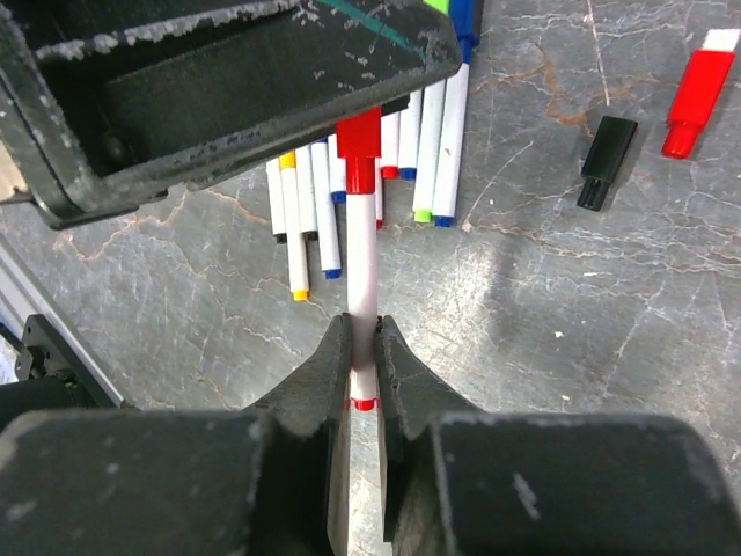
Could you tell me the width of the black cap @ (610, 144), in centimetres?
Looks like 1.2cm.

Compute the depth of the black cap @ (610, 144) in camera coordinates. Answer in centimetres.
Its depth is about 16.3cm.

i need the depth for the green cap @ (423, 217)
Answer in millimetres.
Looks like 207mm.

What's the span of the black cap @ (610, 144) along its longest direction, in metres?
0.034m.

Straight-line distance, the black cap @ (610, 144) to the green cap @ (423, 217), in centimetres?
Close to 8.0cm.

